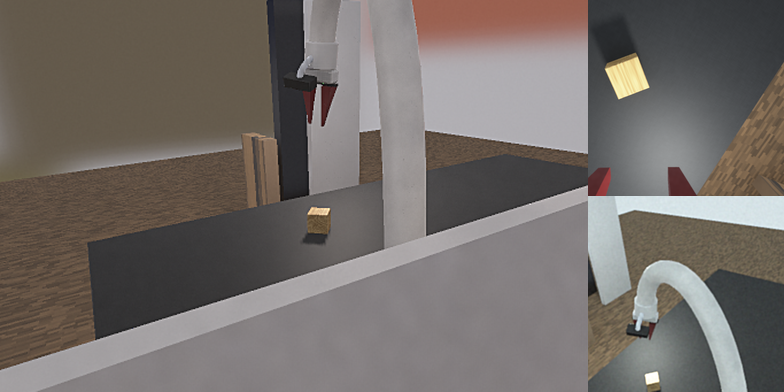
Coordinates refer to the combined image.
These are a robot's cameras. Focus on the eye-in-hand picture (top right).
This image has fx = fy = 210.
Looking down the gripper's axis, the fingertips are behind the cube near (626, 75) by 8.5 in.
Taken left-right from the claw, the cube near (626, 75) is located 1.5 in to the left.
